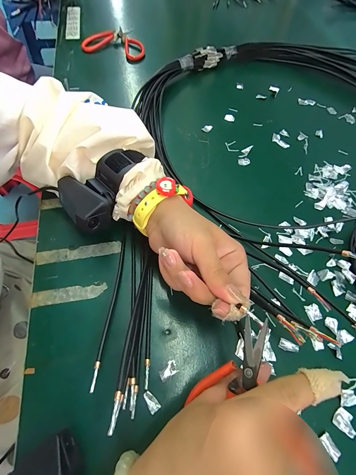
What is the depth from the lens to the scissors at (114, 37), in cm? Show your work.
Edge pixels: (82, 41), (144, 55)
Physical span parallel to the image plane ≈ 12.7 cm
Span in pixels = sqrt((144 - 82)^2 + (55 - 41)^2) = 64 px
Focal length ≈ 240 px
Distance from the camera = focal length * physical span / span in pixels = 240 * 12.7 / 64 = 47.6 cm
